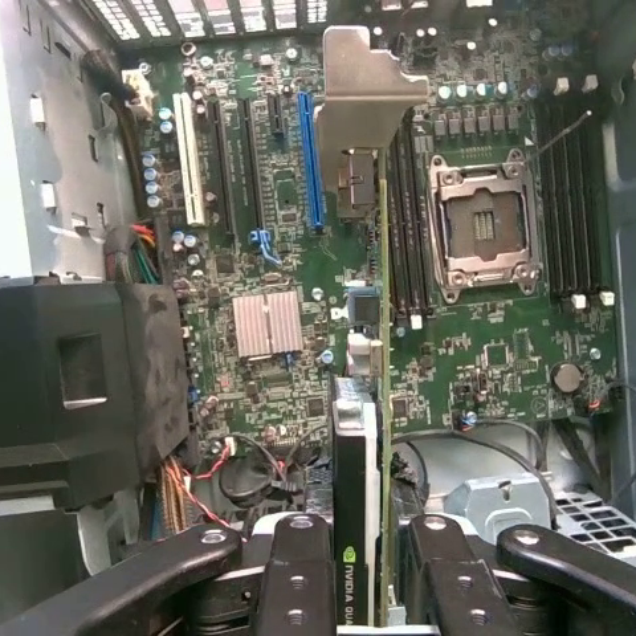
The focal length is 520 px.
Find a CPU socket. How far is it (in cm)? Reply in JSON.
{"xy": [484, 225], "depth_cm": 36.4}
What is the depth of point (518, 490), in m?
0.295
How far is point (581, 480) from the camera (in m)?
0.396
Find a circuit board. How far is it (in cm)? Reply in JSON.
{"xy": [501, 338], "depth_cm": 37.2}
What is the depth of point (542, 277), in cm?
37.0
